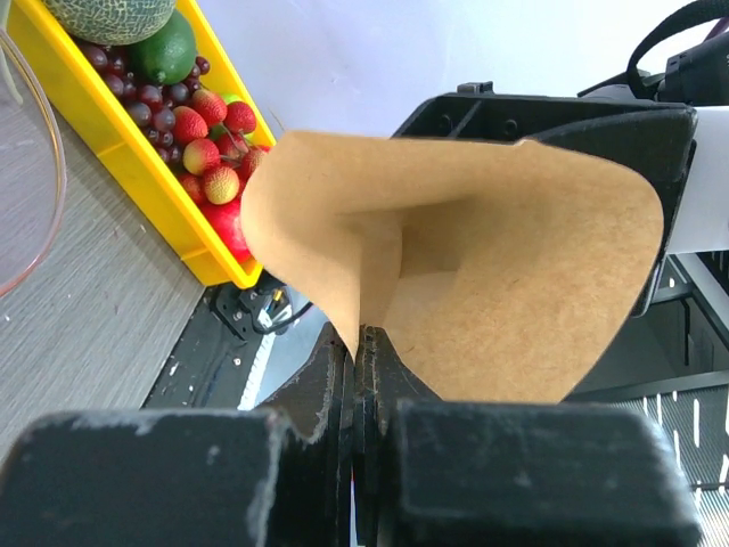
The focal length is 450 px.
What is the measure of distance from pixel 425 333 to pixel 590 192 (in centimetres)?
6.3

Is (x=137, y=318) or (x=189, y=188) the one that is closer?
(x=137, y=318)

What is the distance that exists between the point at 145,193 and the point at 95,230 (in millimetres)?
59

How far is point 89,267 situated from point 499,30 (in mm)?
619

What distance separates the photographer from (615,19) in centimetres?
62.8

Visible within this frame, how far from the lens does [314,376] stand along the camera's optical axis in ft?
0.31

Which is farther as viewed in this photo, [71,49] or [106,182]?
[106,182]

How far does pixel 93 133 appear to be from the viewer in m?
0.39

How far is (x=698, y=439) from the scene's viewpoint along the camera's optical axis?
402.3cm

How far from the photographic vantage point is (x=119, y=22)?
34.2cm

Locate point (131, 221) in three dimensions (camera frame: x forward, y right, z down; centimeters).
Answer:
(43.0, -22.6, -5.2)

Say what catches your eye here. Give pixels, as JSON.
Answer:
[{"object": "green melon", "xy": [108, 15]}]

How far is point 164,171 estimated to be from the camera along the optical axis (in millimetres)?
399

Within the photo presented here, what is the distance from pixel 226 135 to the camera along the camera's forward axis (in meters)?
0.50

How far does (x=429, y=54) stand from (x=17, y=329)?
628 mm

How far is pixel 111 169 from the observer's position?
413 mm

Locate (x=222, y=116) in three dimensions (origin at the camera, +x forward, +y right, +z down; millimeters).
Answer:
(486, -156, -173)

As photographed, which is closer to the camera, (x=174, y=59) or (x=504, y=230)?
(x=504, y=230)
